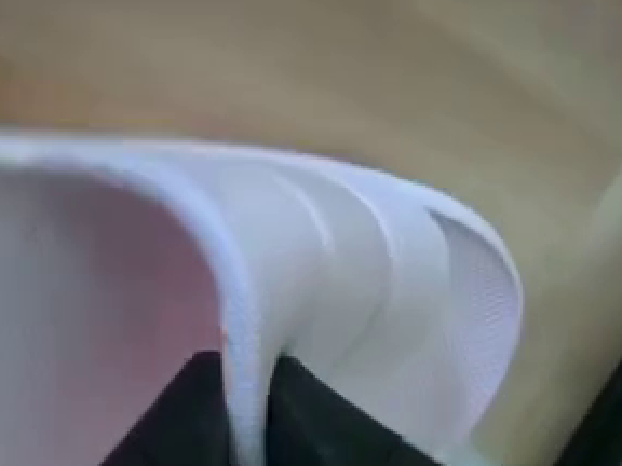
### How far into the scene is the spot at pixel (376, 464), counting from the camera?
about 72 millimeters

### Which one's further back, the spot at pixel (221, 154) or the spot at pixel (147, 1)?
the spot at pixel (221, 154)

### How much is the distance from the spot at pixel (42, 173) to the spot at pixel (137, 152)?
about 18 millimeters

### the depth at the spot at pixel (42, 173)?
about 123 millimeters

